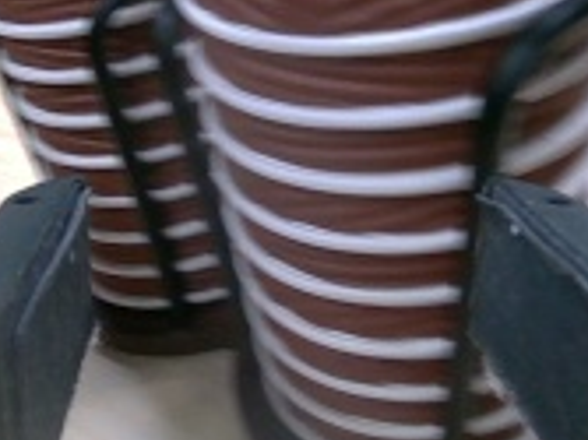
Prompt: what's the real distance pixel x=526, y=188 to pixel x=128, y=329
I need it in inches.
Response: 7.2 inches.

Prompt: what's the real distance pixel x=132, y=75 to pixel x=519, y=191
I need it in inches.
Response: 5.3 inches.

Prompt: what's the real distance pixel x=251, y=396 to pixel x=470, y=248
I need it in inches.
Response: 4.0 inches.

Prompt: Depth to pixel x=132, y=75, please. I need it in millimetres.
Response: 209 millimetres.

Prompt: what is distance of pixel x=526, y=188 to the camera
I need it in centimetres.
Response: 10.5 centimetres.

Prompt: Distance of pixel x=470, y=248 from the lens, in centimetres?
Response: 15.1 centimetres.

